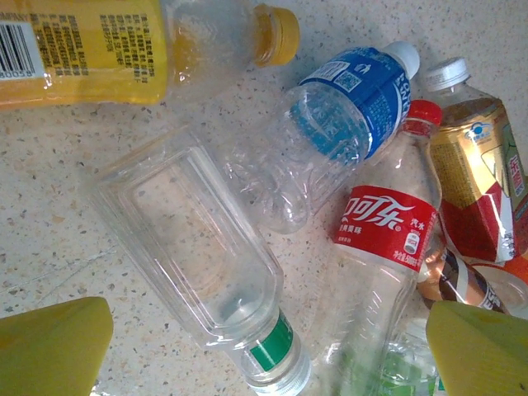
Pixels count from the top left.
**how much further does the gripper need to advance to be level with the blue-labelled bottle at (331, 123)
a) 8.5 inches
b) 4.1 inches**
b

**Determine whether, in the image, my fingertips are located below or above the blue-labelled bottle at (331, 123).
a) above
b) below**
b

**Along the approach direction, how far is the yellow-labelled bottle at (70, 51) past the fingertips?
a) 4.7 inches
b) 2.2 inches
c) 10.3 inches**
b

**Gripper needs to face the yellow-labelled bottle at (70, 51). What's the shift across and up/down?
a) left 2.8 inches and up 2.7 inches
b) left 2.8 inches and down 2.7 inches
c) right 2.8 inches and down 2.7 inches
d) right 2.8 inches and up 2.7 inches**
a

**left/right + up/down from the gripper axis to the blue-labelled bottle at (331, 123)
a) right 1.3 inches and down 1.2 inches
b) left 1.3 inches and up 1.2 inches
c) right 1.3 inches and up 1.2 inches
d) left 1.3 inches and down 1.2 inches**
c

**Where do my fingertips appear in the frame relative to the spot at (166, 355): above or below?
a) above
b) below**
a

